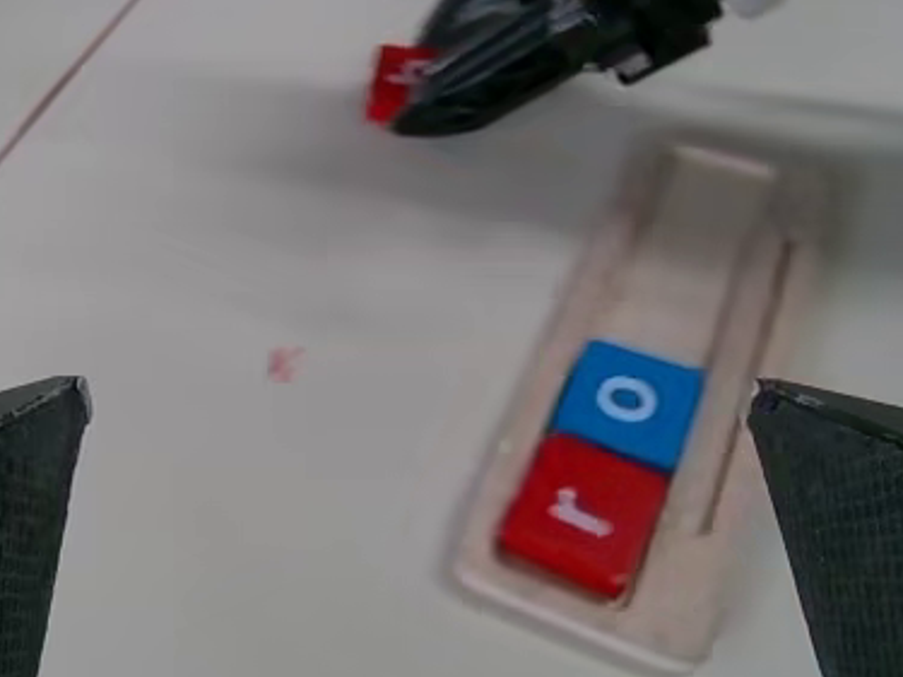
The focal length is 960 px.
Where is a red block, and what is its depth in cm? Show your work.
Pixel: (581, 519)
Edge pixels: (523, 488), (649, 543)
Size in pixels = √((649 − 523)² + (543 − 488)²) = 137 px
Physical size ≈ 3.0 cm
Depth = focal length × physical size / size in pixels = 960 × 3.0 / 137 = 21.0 cm
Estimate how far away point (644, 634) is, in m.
0.202
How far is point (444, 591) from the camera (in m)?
0.211
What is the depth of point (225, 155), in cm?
30.0
